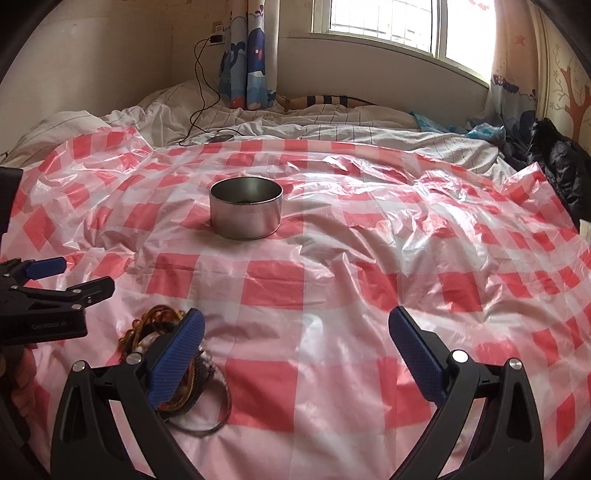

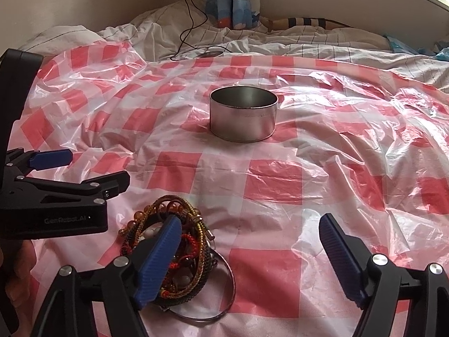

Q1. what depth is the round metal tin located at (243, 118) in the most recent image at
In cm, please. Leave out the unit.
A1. 26.8

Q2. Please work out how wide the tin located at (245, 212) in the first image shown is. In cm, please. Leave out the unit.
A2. 9.2

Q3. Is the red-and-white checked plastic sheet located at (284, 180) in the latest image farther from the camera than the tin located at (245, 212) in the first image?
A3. Nope

